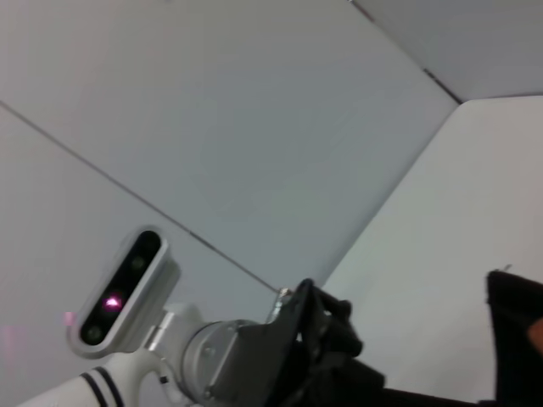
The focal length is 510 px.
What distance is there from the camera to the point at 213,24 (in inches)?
27.62

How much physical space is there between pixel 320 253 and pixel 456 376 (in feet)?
1.160

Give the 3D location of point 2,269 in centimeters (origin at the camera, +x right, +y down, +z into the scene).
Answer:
(-36.3, 8.6, 68.6)

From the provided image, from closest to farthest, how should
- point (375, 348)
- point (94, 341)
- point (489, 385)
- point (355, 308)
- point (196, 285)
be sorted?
1. point (94, 341)
2. point (489, 385)
3. point (375, 348)
4. point (355, 308)
5. point (196, 285)

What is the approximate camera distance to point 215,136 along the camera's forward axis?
72.6 centimetres

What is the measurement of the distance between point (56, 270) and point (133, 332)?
42.7cm

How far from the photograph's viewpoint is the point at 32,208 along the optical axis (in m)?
0.683

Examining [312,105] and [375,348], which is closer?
[375,348]

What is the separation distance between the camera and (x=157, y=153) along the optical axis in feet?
2.332

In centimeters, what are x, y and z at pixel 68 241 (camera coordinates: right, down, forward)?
(-28.3, 5.0, 70.1)

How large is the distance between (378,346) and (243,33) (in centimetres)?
44.7

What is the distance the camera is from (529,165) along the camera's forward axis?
0.561m

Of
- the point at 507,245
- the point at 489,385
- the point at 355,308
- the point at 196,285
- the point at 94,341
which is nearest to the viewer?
the point at 94,341

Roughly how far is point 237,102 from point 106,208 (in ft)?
0.763

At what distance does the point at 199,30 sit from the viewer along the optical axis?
699 mm

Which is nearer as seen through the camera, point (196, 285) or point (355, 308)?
point (355, 308)

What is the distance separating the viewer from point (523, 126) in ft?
2.021

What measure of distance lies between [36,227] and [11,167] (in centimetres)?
8.4

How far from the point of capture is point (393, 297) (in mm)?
613

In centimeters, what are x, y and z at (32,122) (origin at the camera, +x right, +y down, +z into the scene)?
(-31.5, -10.6, 66.7)

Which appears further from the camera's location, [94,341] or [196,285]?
[196,285]

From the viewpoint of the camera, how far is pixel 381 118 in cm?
78.3

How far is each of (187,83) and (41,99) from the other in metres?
0.187
